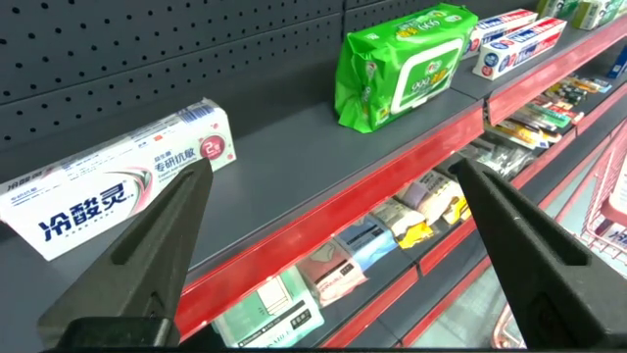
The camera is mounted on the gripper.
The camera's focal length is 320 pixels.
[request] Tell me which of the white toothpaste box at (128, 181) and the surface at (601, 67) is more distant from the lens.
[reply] The surface at (601, 67)
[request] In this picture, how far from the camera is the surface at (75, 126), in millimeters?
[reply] Roughly 427 millimeters
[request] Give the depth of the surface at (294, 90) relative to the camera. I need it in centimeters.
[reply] Roughly 48.7 centimeters
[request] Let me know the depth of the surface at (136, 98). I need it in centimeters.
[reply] Roughly 46.0 centimeters
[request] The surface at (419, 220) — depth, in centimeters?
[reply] Roughly 79.1 centimeters
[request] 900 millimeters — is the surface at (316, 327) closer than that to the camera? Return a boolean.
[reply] True
